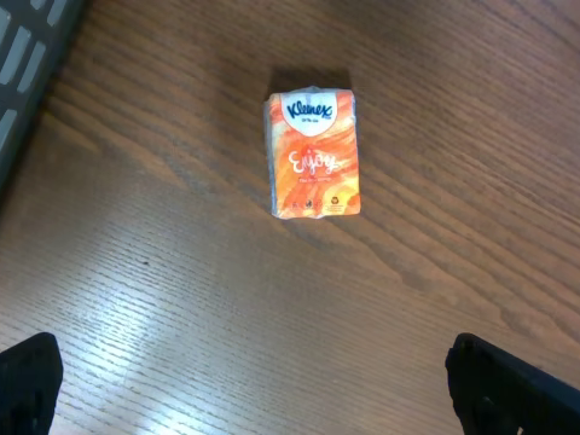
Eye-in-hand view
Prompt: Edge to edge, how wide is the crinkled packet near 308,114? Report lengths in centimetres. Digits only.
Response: 5.4

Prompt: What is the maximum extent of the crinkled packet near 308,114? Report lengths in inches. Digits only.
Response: 3.0

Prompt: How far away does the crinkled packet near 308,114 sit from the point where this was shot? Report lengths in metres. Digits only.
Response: 0.231

